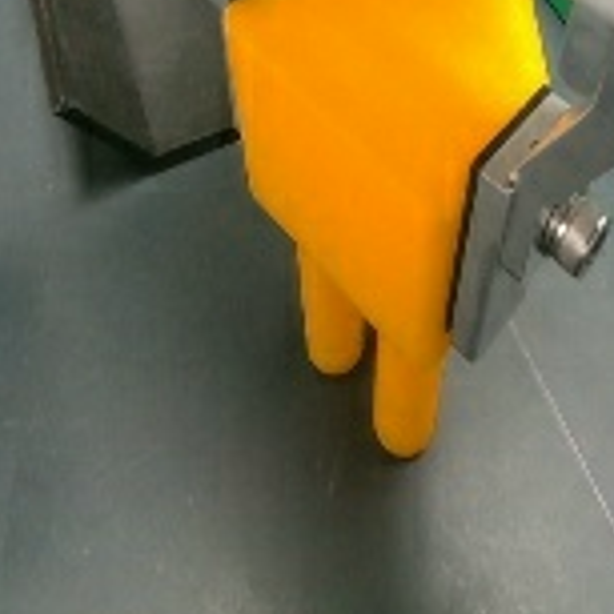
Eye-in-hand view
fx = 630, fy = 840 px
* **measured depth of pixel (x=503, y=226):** 4.5 inches
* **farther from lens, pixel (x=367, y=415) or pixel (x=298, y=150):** pixel (x=367, y=415)
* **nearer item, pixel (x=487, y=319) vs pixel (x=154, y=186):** pixel (x=487, y=319)
